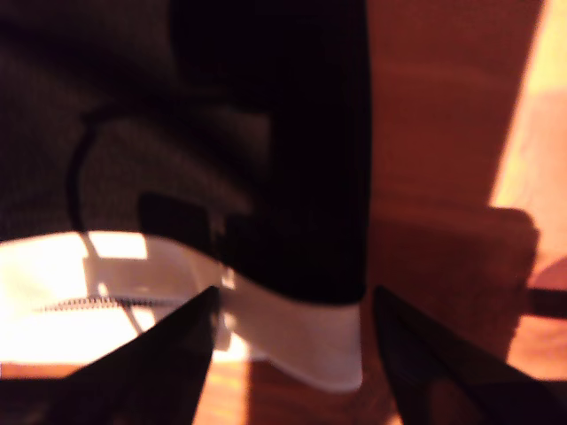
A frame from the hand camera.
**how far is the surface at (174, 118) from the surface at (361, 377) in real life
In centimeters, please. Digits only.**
11.9

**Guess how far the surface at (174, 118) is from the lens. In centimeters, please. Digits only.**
13.0

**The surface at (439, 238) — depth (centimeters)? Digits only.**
13.5

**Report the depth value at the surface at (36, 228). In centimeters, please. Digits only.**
15.3

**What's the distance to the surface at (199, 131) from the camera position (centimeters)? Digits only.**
13.0

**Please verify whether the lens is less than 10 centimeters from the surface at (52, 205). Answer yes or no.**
No

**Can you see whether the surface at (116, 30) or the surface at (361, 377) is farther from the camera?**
surface at (361, 377)

